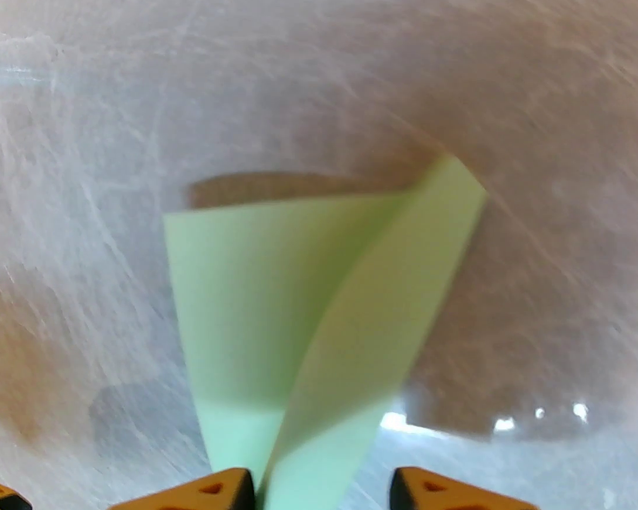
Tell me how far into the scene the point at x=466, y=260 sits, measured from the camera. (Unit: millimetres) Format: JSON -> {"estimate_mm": 92}
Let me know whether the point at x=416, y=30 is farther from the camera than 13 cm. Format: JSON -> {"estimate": false}
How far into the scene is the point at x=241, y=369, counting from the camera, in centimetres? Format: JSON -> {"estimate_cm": 11.6}
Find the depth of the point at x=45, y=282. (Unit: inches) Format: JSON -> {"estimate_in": 5.6}
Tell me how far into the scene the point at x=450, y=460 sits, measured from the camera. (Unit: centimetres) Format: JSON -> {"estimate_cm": 10.1}
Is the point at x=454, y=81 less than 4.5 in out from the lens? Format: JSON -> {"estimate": true}
